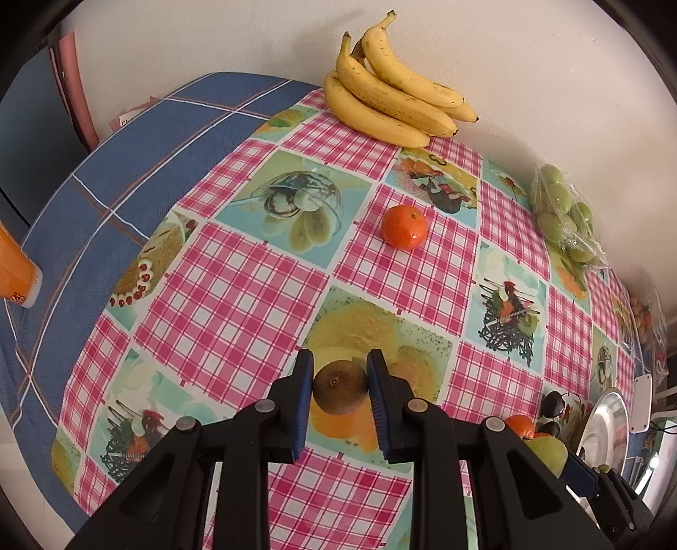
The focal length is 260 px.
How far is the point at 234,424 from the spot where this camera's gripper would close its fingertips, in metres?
0.071

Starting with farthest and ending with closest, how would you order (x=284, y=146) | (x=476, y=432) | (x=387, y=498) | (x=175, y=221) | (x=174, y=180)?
(x=284, y=146)
(x=174, y=180)
(x=175, y=221)
(x=387, y=498)
(x=476, y=432)

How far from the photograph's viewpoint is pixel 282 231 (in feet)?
0.710

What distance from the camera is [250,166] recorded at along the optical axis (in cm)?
24.3

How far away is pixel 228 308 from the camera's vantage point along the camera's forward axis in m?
0.184

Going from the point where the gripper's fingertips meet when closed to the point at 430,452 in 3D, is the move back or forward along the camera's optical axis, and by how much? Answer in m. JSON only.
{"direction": "back", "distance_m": 0.073}

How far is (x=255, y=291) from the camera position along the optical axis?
0.630 ft

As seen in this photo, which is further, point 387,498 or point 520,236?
point 520,236

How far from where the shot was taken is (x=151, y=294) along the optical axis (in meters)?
0.175

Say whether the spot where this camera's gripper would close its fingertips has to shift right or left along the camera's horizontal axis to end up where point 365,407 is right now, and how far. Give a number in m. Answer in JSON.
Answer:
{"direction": "right", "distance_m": 0.020}

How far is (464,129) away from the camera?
0.321 m

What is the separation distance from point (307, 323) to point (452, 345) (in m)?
0.121

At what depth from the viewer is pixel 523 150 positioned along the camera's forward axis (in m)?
0.298

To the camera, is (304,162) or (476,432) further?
(304,162)

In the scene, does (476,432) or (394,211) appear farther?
(394,211)

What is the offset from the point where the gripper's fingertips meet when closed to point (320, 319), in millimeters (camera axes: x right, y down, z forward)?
(-13, -14, 61)

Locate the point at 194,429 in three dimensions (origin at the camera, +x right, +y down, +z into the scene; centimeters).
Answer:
(-4.4, 4.3, 6.3)

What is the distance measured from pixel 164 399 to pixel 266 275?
126 millimetres

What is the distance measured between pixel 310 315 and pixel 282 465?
11.2 centimetres

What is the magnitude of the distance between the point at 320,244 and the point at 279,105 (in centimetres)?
26.1

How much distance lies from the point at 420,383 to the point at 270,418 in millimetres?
143

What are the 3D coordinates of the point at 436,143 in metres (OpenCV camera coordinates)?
(0.148, -0.221, 0.324)

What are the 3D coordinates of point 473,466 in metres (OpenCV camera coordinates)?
(0.044, 0.056, 0.061)

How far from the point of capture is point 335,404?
106 mm

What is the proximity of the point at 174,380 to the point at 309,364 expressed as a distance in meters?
0.120

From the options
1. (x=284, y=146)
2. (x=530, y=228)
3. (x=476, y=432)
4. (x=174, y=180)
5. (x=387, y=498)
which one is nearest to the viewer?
(x=476, y=432)

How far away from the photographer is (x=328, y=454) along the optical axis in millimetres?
153
